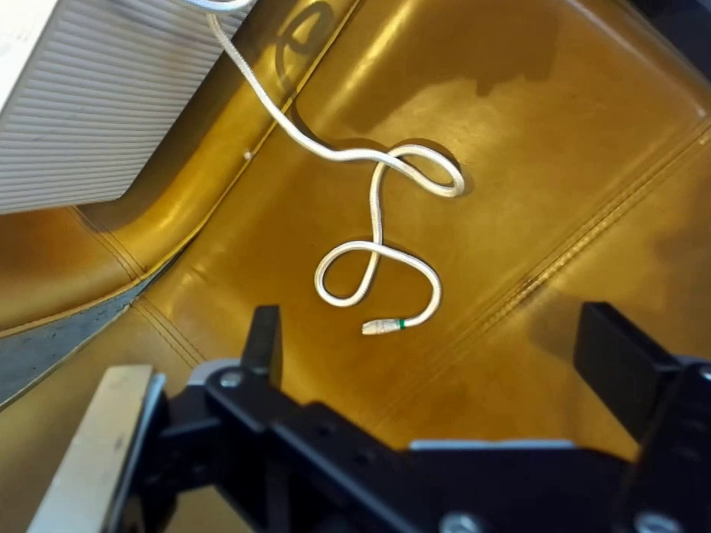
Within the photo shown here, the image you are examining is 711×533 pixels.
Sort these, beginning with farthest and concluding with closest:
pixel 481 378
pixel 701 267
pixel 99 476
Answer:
pixel 481 378 → pixel 701 267 → pixel 99 476

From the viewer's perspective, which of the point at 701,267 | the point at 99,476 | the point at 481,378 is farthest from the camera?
the point at 481,378

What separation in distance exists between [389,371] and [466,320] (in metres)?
0.074

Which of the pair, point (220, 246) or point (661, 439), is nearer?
point (661, 439)

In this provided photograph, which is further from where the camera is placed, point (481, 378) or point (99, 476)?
point (481, 378)

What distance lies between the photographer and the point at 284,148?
420mm

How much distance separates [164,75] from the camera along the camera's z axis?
37.0 centimetres

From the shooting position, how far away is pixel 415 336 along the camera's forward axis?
41.5cm

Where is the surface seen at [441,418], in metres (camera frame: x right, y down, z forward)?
(0.065, 0.117, 0.419)

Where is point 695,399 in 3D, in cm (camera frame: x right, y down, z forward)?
(6.2, 2.4, 10.3)

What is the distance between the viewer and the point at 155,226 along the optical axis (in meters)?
0.452

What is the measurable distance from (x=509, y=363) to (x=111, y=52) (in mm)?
333

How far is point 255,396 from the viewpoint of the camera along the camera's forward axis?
0.352 ft

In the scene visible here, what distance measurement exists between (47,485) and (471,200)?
325 millimetres

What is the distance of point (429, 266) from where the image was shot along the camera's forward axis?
40.3cm

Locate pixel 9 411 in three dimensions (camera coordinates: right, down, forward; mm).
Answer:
(-218, 92, 333)

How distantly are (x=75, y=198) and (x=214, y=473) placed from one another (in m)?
0.362

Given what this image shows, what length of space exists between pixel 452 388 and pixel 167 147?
30.0 cm

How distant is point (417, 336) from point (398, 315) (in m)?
0.021

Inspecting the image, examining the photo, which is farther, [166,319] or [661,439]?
[166,319]

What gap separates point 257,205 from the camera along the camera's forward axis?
0.434m

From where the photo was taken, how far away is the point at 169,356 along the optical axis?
42.3cm

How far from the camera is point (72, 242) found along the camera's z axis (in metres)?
0.422
